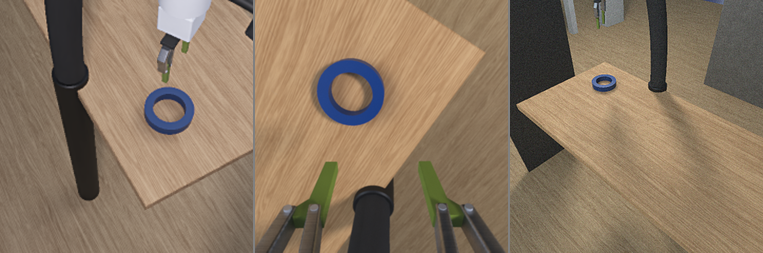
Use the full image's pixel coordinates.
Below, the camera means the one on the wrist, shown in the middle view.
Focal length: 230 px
extra camera distance pixel (397, 159) compared to pixel (413, 57) (inches) = 3.2
sensor-to-pixel (394, 128) distance (inches) = 17.5
distance camera to pixel (272, 58) (inches) = 15.8
camera depth of pixel (461, 69) (inches) = 15.6
estimated depth of pixel (297, 245) (inches) = 23.2
pixel (373, 182) depth value (inches) = 19.7
measured distance pixel (297, 245) to pixel (373, 182) (inches) = 11.1
